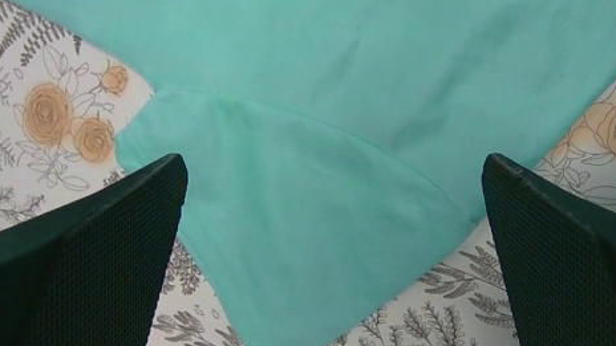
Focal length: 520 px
Sorting detections by x descending, would the floral-printed table cover at (x=20, y=106) come before or after an object sitting exactly at the image centre?
=> after
Compared with the left side of the image, does the right side show less or more of the floral-printed table cover at (x=20, y=106)?
=> less
